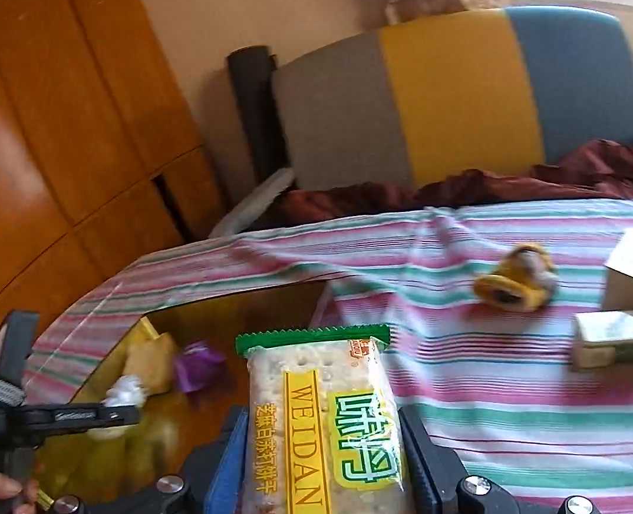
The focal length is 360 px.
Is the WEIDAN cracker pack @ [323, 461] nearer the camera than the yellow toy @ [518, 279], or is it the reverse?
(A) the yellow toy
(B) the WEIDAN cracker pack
(B)
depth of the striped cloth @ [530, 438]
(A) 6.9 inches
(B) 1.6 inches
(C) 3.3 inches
(A)
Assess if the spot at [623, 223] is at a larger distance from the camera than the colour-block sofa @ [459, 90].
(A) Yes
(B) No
(B)
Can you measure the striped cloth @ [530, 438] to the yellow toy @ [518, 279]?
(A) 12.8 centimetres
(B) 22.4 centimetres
(A)
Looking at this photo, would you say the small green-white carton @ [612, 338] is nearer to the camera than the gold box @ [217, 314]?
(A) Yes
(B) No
(A)
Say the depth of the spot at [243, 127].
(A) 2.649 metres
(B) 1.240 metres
(B)
